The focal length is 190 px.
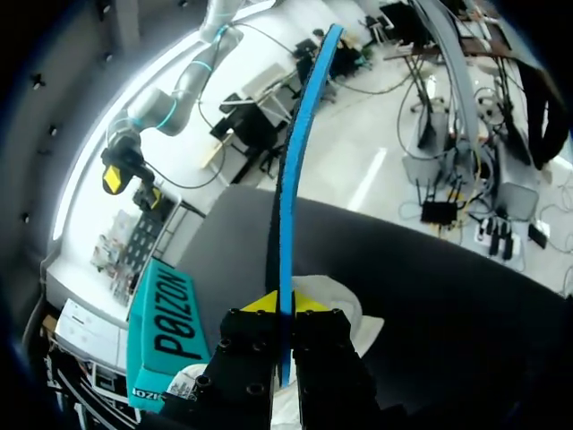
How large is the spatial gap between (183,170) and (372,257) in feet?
9.742

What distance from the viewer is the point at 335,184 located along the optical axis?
1551 mm

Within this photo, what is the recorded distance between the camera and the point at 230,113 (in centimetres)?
176.3

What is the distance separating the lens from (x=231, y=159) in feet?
9.522

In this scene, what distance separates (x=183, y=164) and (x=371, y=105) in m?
2.759

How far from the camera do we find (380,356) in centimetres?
14.8

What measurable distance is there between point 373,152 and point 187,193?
261.1 centimetres

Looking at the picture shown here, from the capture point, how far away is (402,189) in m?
1.058

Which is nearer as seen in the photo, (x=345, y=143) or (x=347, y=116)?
(x=345, y=143)

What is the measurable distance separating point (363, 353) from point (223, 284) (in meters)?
0.358

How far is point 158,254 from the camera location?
8.486ft

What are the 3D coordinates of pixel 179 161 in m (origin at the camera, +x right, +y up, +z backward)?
(-1.655, 0.896, -2.442)

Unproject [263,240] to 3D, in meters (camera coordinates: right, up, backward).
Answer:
(-0.053, -0.043, -0.406)

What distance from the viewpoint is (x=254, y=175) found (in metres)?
2.798

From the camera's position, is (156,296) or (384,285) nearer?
(384,285)

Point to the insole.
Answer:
(288,152)

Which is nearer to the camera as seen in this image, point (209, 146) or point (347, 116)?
point (347, 116)

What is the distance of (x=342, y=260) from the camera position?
0.255 metres
